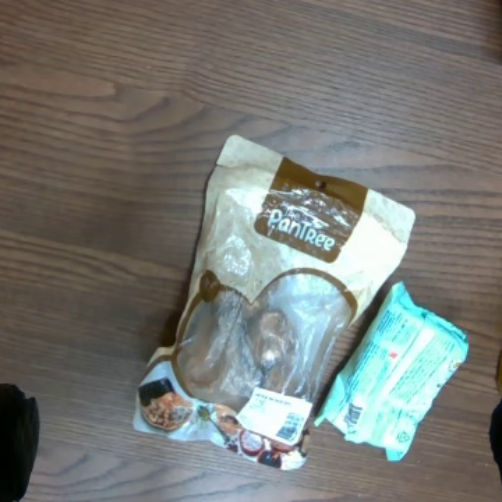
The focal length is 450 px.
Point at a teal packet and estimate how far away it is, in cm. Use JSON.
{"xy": [406, 360], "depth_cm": 33.9}
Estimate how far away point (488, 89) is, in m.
0.353
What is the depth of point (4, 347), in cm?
34.5
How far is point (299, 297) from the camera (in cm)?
34.0
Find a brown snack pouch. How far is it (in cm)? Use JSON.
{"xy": [304, 234], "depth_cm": 33.7}
